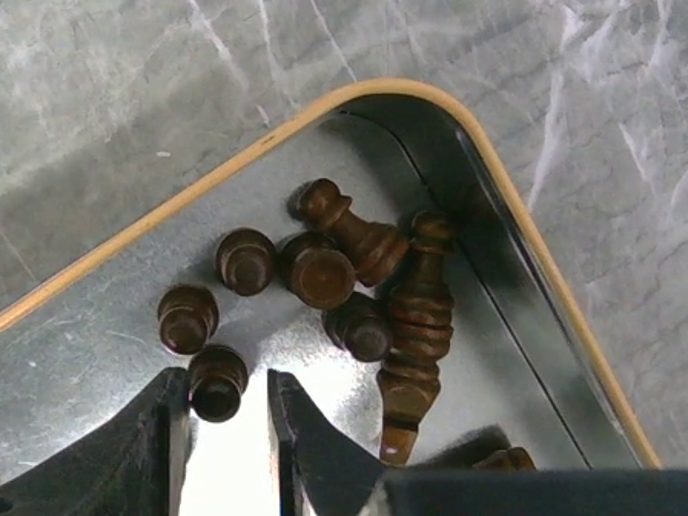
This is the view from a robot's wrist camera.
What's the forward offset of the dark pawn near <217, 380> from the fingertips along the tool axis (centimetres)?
About 0.5 cm, forward only.

